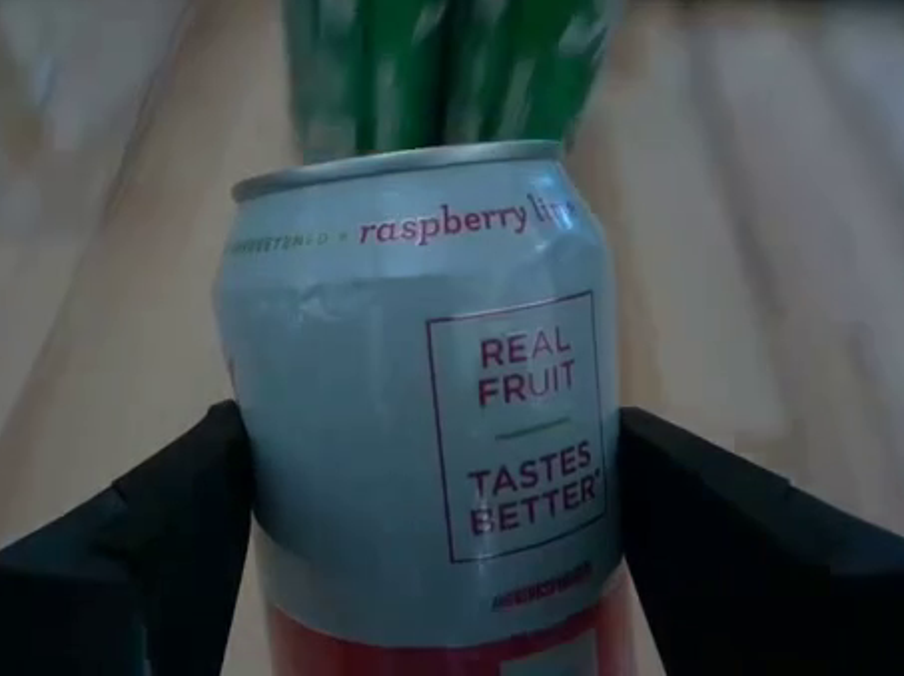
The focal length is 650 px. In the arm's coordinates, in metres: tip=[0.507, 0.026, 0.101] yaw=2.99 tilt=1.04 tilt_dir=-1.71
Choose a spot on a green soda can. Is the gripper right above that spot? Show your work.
Green soda can: pixel (398, 114)
Where the gripper would land: (419, 430)
Error right in the image ≈ 0.004 m
Error up in the image ≈ 0.177 m
Image right, in the arm's axes = (cos(yaw), sin(yaw)) = (cos(2.99), sin(2.99)) = (-0.989, 0.151)
Image up, in the arm's axes = (-sin(yaw), cos(yaw)) = (-0.151, -0.989)
Move = error right × image right + error up × image up = 0.004 × (-0.989, 0.151) + 0.177 × (-0.151, -0.989) = (-0.031, -0.174) m
New position = tip + move = (0.507, 0.026) + (-0.031, -0.174) = (0.476, -0.148) m
Distance to move = √((-0.031)² + (-0.174)²) = 0.177 m
Lined up (within 0.02 m)? 0.177 ≥ 0.02, so no
